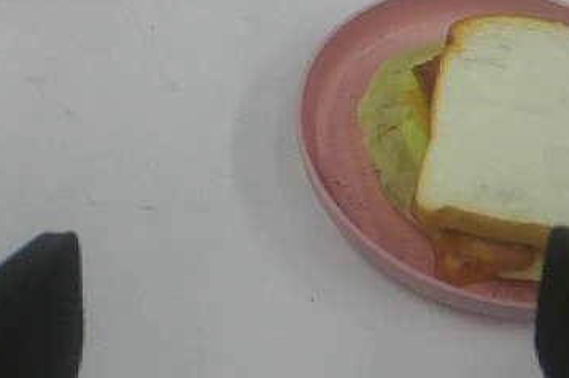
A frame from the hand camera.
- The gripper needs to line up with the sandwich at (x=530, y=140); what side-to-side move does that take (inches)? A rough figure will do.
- 4 inches to the right
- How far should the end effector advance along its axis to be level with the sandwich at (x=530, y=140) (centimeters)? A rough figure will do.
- 24 centimeters
